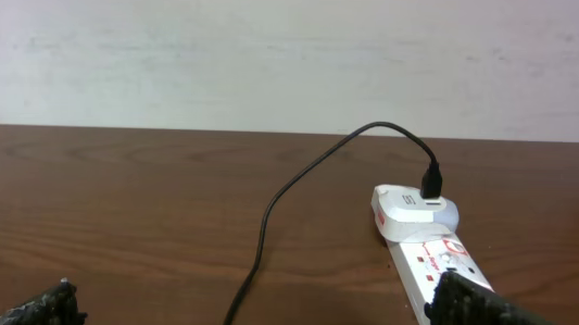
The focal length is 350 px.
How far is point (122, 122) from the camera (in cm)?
61.8
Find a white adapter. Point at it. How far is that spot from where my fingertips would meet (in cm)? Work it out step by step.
Where the fingertips would meet: at (245, 313), depth ≈ 9.5 cm
White adapter: at (417, 222), depth ≈ 31.6 cm
Ahead = object depth − fingertip depth = 31.6 − 9.5 = 22.1 cm
Right of the fingertips ≈ 15.4 cm
Down from the fingertips ≈ -0.1 cm
Distance = √(ahead² + right² + down²) = √(22.1² + 15.4² + (-0.1)²) = 26.9 cm
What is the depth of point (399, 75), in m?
0.528
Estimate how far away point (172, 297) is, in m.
0.305
